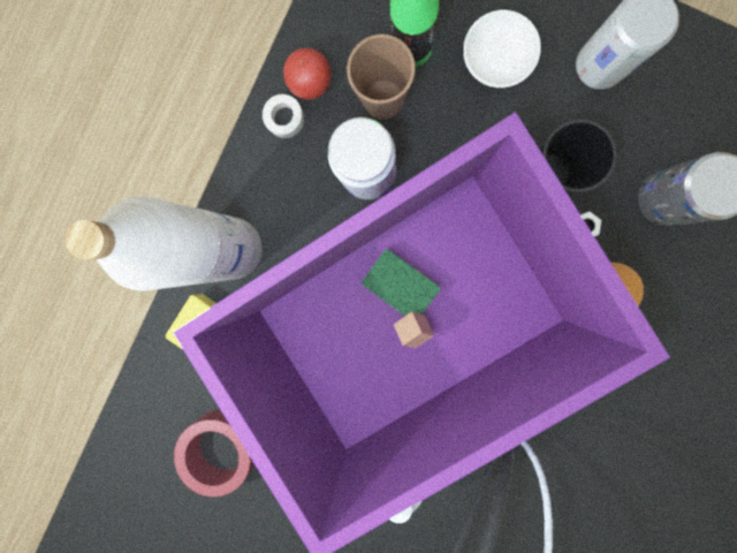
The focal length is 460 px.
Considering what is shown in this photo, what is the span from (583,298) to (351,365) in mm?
316

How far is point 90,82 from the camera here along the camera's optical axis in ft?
4.490

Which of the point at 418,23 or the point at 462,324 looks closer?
the point at 418,23

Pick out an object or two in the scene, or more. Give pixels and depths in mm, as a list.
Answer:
- bottle (166, 244): 411 mm
- cube (413, 330): 581 mm
- cup (580, 154): 583 mm

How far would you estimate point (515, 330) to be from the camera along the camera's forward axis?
0.638 metres

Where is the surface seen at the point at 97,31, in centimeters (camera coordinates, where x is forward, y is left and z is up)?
(136.1, 79.6, 71.9)

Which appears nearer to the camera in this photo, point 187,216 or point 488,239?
point 187,216

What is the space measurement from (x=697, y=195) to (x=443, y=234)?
0.291 m

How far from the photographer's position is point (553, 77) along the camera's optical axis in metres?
0.625

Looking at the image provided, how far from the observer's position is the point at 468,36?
23.74 inches

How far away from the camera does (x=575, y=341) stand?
1.766 feet

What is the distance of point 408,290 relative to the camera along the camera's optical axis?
0.619 metres

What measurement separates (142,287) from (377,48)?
1.255 ft

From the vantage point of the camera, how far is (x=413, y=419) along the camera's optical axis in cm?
61.1

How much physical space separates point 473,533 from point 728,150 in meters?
0.625

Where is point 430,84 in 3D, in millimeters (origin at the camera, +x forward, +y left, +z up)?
(636, -85, 263)

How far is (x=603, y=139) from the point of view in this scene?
52.7 cm

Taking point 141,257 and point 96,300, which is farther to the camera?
point 96,300
